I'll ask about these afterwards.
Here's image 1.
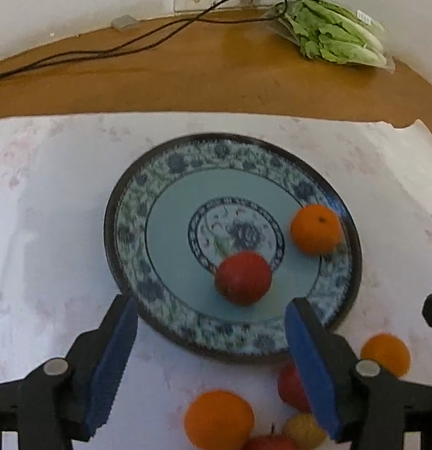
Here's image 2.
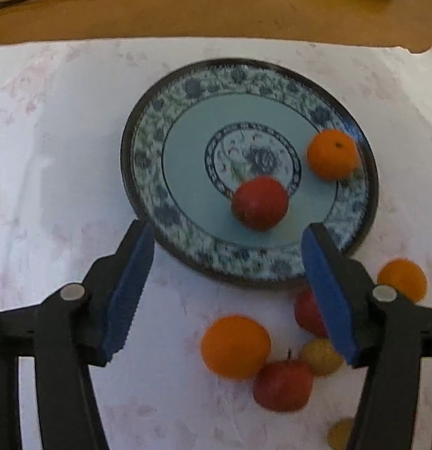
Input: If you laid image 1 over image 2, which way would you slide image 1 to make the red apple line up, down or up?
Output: up
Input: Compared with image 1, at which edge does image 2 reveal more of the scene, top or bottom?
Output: bottom
